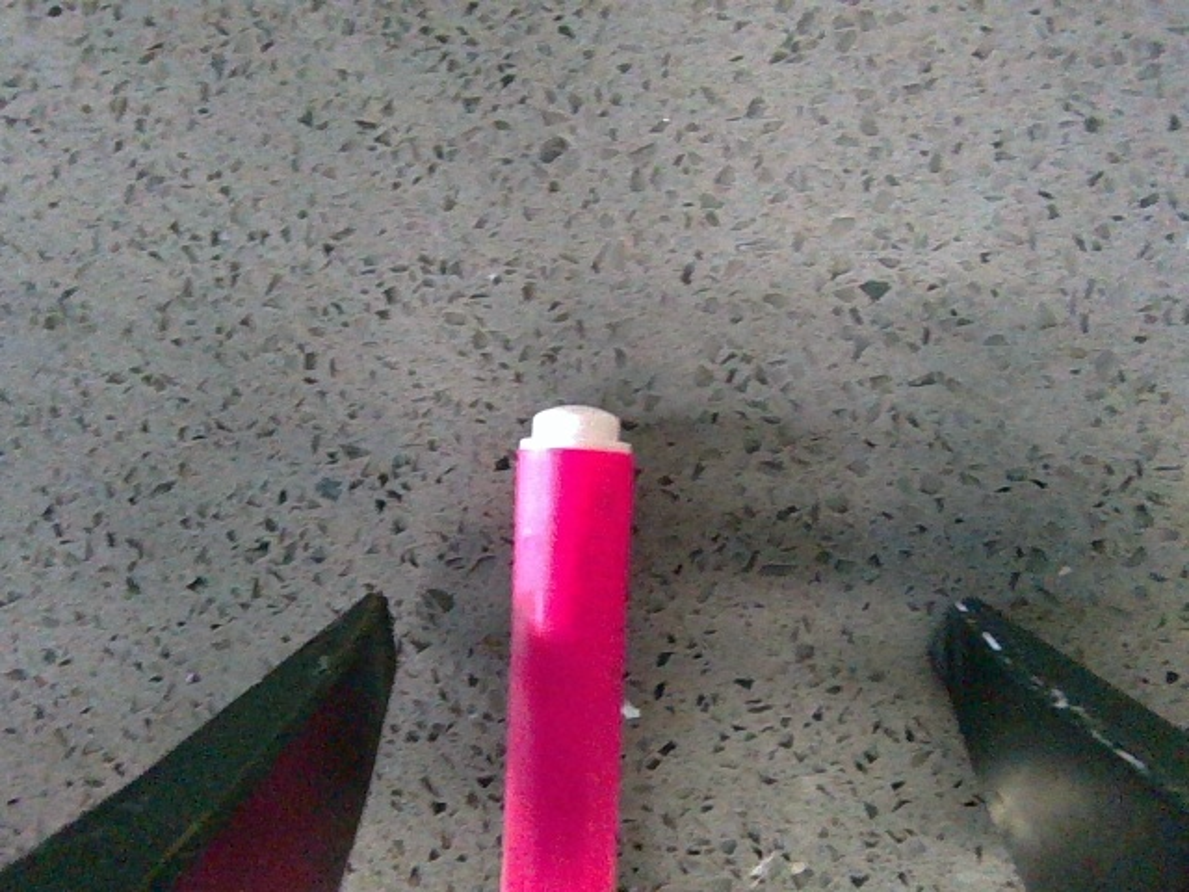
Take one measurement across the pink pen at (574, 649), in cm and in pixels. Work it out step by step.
Physical size ≈ 1.5 cm
Edges: (512, 647), (625, 651)
Size in pixels = √((625 − 512)² + (651 − 647)²) = 113 px
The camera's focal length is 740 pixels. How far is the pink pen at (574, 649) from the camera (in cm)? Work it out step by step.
Distance = focal length × physical size ÷ size in pixels = 740 × 1.5 ÷ 113 = 9.8 cm
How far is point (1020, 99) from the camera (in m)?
0.104
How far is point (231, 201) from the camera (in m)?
0.116
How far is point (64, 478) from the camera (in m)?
0.116
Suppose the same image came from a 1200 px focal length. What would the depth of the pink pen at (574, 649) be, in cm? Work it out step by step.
Distance = focal length × physical size ÷ size in pixels = 1200 × 1.5 ÷ 113 = 15.9 cm
